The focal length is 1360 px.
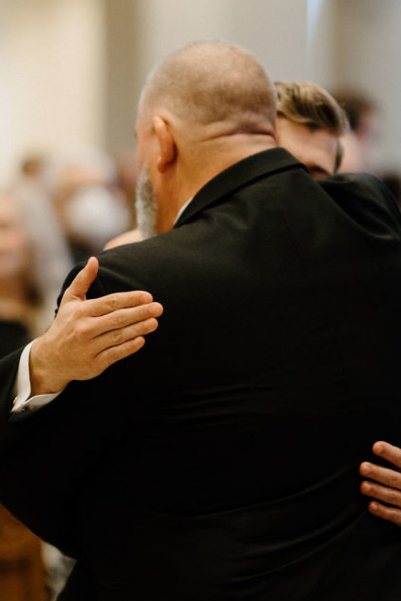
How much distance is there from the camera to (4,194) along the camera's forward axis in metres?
4.67

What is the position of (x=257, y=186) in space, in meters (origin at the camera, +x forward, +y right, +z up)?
(2.06, 0.09, 0.17)

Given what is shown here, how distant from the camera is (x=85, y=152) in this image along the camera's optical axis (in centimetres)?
741

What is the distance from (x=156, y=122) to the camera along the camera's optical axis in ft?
6.97

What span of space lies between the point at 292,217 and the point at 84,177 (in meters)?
4.61

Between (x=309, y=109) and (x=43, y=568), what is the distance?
1.46 metres

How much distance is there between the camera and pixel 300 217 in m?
2.05

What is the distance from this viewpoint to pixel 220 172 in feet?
6.89

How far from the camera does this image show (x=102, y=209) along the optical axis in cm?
636

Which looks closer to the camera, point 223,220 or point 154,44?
point 223,220

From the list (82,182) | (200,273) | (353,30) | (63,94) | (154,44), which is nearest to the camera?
(200,273)

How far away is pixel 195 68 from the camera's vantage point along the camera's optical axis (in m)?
2.12

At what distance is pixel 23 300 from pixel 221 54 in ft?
8.39

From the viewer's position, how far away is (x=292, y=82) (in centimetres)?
275

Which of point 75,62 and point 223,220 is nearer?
point 223,220

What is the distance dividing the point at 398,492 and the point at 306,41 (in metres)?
10.1

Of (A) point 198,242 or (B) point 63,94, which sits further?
(B) point 63,94

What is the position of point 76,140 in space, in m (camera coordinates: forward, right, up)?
(13.64, -1.24, 1.61)

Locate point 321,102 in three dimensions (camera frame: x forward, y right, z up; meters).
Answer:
(2.63, 0.23, 0.38)

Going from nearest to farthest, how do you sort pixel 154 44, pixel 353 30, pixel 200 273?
pixel 200 273, pixel 353 30, pixel 154 44

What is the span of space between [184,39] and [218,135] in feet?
31.9

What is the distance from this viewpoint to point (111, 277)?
1915mm

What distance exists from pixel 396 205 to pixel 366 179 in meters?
0.07
